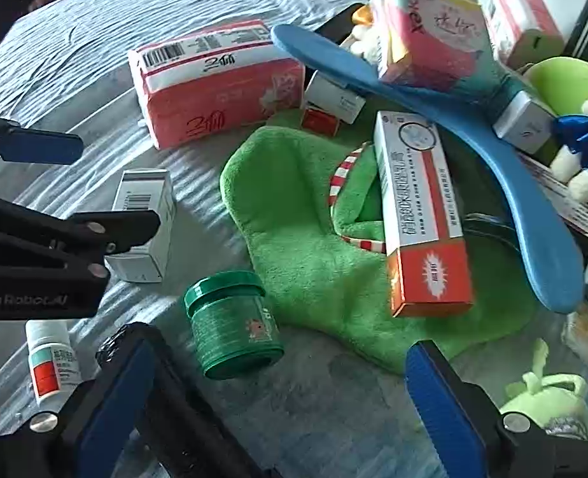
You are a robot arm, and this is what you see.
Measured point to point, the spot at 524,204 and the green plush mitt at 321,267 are 0.132 meters apart.
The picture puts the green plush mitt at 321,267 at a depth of 0.217 meters.
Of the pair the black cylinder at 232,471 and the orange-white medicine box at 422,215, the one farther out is the orange-white medicine box.
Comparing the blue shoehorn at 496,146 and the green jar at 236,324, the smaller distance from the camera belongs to the green jar.
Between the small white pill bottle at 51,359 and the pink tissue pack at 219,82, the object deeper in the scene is the pink tissue pack.
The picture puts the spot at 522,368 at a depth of 0.200 meters.
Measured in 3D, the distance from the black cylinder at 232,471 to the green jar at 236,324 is 0.066 meters.
